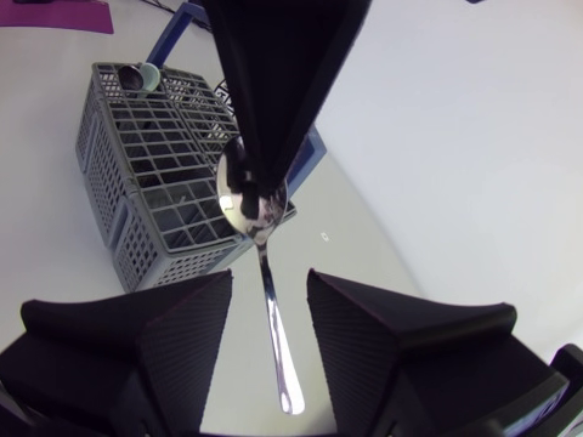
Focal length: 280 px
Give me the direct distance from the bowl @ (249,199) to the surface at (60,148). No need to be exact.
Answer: 296 mm
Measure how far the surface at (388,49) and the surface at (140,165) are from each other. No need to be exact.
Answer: 725 mm
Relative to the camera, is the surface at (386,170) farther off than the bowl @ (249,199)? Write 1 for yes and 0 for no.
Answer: 1
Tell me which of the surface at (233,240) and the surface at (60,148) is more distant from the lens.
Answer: The surface at (60,148)
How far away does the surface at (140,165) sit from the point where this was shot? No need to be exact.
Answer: 178 mm
